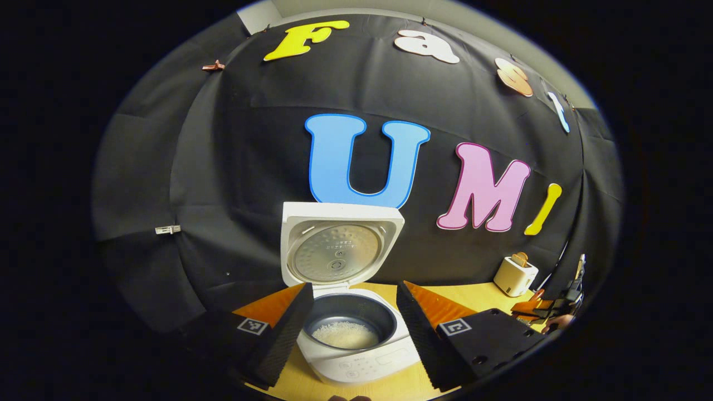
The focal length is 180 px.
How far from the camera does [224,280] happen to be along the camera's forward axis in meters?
0.51

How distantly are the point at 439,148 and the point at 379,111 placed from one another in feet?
0.66

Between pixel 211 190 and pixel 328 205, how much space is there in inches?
19.36

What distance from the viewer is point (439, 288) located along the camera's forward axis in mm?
625

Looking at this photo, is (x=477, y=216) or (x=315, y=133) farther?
(x=477, y=216)

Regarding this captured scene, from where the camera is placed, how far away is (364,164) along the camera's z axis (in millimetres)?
462

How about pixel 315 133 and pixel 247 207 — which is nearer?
pixel 315 133

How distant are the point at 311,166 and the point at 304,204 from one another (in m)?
0.23

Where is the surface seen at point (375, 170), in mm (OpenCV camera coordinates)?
(52, -106, 466)

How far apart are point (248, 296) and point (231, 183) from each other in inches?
19.82

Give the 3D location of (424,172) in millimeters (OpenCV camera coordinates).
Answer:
(191, -104, 460)

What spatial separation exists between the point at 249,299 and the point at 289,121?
74.4 cm

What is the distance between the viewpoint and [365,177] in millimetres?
473

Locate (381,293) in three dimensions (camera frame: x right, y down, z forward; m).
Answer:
(0.095, 0.373, 0.590)

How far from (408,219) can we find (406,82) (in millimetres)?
462

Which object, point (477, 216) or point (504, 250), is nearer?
point (477, 216)

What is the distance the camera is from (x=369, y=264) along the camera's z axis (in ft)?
1.35

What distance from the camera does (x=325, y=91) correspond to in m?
0.40

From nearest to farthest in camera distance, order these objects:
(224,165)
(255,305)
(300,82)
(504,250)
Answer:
1. (255,305)
2. (300,82)
3. (224,165)
4. (504,250)

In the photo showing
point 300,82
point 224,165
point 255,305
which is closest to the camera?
point 255,305

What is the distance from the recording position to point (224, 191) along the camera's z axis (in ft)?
1.62

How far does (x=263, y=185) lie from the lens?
1.612 ft

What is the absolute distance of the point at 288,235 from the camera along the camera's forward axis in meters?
0.26
